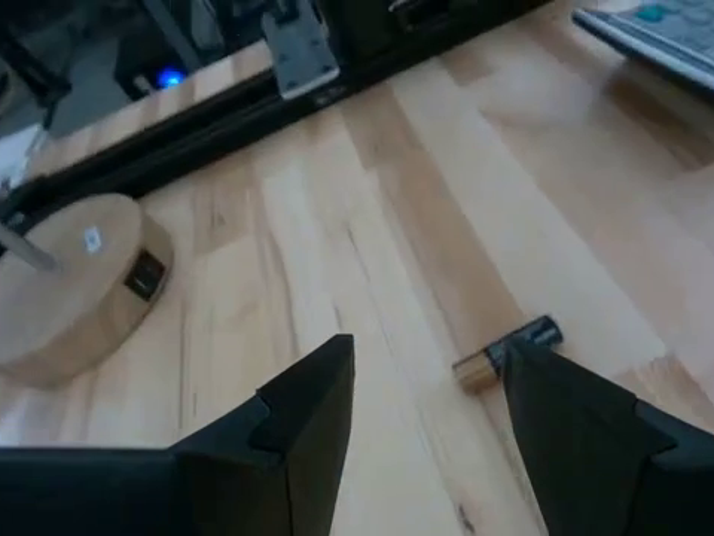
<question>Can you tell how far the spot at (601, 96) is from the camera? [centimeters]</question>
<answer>29.2cm</answer>
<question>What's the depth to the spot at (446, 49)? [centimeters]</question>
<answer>38.6cm</answer>
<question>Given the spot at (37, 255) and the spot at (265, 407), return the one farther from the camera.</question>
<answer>The spot at (37, 255)</answer>
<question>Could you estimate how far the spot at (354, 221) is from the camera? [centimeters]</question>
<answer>30.4cm</answer>
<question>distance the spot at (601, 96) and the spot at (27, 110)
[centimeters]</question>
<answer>411.3cm</answer>
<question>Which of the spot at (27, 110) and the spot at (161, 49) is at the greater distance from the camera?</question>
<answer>The spot at (27, 110)</answer>
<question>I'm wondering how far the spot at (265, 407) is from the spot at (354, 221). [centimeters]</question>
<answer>23.9cm</answer>
